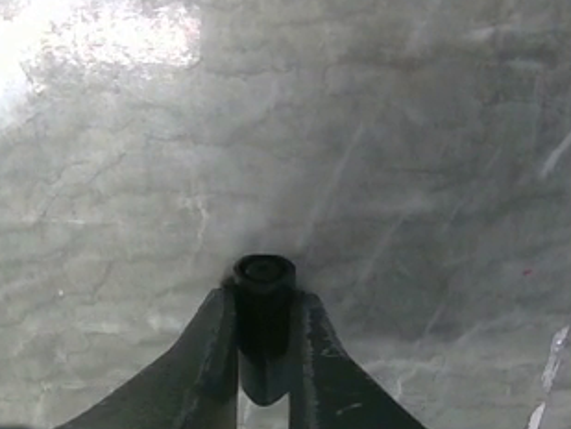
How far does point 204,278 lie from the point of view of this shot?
Point 204,278 sits about 149 millimeters away.

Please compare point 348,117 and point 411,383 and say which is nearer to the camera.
point 348,117

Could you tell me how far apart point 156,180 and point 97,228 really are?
Just about 17 millimeters.

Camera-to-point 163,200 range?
It's about 140 millimeters away.

